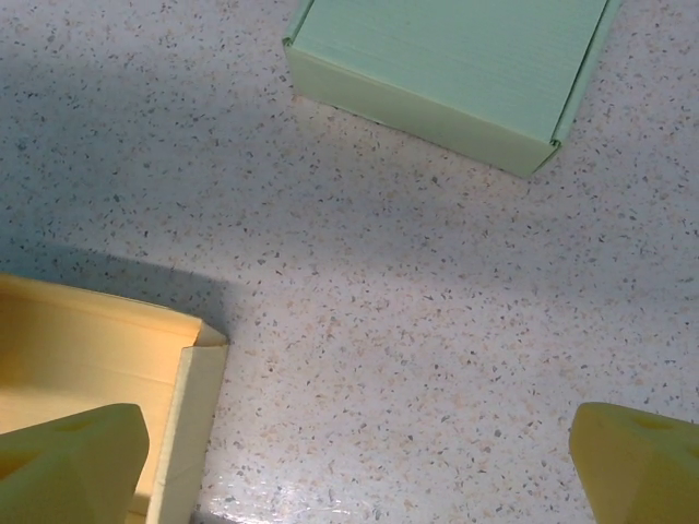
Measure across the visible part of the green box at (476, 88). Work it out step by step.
Real span: about 15.5 cm
Endpoints: (295, 88), (587, 88)
Apparent span = 587 - 295 = 292 px
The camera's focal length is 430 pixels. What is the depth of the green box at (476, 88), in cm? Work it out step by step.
Distance from the camera = focal length * real span / apparent span = 430 * 15.5 / 292 = 22.8 cm
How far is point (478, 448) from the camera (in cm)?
22.7
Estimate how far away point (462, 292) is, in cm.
23.9
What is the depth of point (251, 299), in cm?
24.3
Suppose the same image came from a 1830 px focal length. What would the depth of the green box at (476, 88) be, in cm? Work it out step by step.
Distance from the camera = focal length * real span / apparent span = 1830 * 15.5 / 292 = 97.1 cm
